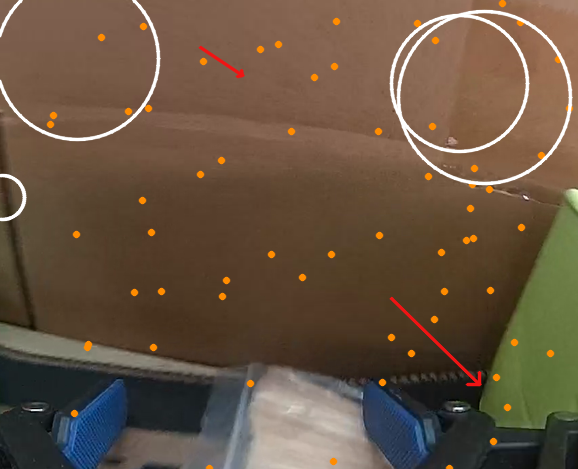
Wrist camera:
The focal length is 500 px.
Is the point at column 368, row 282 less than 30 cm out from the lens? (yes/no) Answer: yes
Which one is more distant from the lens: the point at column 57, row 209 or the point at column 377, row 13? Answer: The farther one is the point at column 57, row 209.
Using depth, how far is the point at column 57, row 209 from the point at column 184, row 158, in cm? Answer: 6.4 cm or so.
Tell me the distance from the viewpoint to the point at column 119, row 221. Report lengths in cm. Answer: About 20.7 cm.
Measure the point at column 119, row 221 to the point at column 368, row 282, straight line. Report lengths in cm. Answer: approx 11.0 cm
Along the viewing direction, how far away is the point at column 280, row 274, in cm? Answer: Approximately 21.6 cm.
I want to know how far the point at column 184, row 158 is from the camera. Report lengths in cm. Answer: It's about 19.2 cm away.
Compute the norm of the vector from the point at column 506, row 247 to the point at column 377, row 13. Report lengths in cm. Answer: About 11.0 cm, straight-line.
